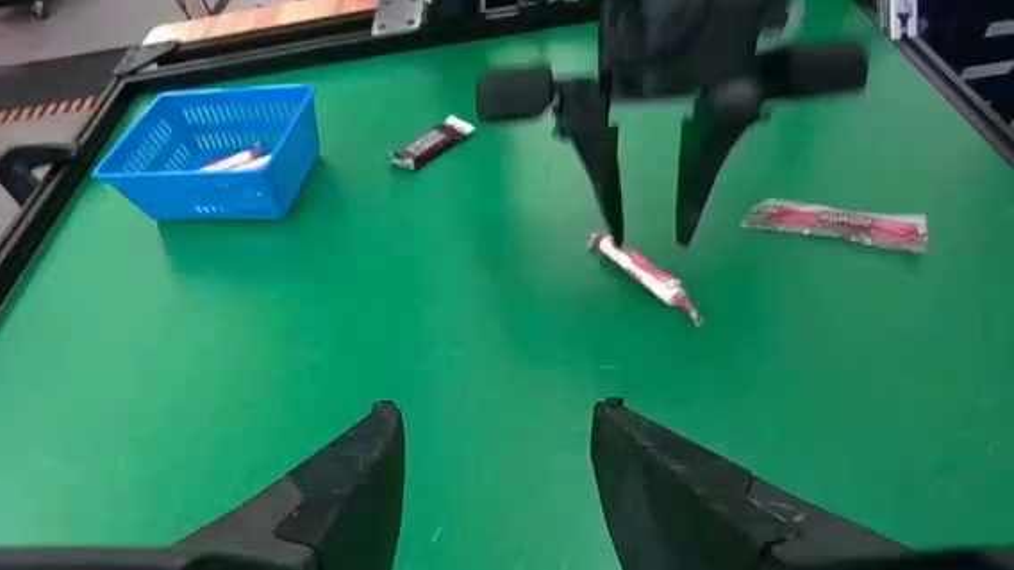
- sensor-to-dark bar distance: 0.457 m
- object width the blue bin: 0.159 m
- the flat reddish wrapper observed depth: 0.344 m
